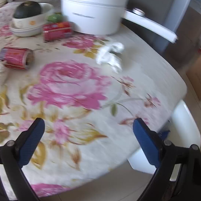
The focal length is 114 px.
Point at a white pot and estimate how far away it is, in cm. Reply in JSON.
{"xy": [93, 17], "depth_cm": 27.9}
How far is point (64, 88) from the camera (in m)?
0.226
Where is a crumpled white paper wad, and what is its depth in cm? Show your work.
Location: (111, 56)
Opposite edges: (96, 55), (119, 57)
Span in the image = sqrt((119 - 96)^2 + (57 - 55)^2) = 23 px
Physical span: about 5.3 cm
Depth = focal length * physical span / span in the image = 114 * 5.3 / 23 = 26.3 cm
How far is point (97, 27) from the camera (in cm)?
30.9
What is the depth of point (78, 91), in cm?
22.5
